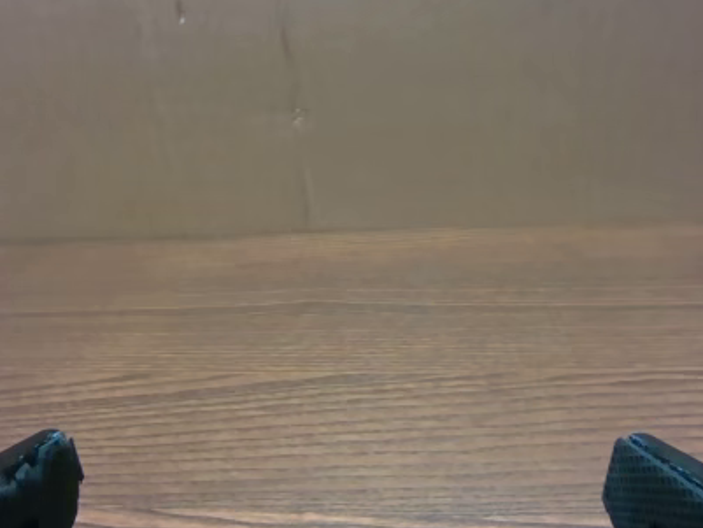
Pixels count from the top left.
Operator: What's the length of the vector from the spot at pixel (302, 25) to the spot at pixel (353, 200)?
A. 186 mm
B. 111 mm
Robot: A
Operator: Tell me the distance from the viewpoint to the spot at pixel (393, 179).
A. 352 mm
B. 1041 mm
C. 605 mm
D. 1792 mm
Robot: C
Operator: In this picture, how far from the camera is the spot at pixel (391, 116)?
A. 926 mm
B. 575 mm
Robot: B
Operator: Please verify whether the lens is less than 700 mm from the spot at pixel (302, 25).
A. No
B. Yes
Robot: B
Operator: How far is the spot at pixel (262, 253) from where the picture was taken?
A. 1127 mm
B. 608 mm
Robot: B
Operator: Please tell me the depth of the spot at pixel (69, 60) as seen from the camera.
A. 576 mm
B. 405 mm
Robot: A
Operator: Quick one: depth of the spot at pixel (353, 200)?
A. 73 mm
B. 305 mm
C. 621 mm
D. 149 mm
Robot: C
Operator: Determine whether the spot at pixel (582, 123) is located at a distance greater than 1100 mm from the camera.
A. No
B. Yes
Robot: A
